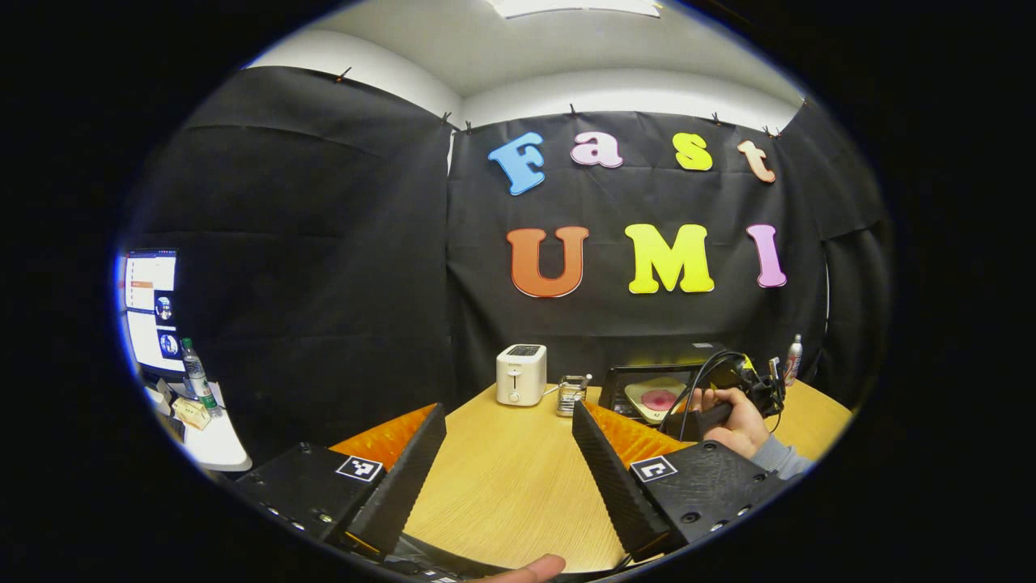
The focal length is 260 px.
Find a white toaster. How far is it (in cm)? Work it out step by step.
Position in the image: (523, 357)
Endpoints: (496, 375), (545, 375)
Size in pixels = 545 - 496 = 49 px
Actual size ≈ 12.7 cm
Distance = focal length × actual size / size in pixels = 260 × 12.7 / 49 = 67.4 cm
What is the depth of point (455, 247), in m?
1.037
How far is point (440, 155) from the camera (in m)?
0.975
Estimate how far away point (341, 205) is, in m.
0.623
